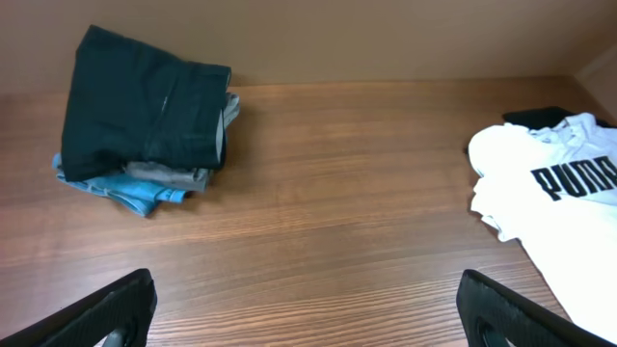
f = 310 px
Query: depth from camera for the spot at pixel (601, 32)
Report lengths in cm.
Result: about 79.6 cm
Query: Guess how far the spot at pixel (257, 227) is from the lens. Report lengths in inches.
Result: about 22.1 in
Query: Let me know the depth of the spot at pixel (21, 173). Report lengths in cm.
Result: about 56.0 cm
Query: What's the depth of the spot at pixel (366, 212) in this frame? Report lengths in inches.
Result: about 23.7 in
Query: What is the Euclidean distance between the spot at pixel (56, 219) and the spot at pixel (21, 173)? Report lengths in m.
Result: about 0.126 m
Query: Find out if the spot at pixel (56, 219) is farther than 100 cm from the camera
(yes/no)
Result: no
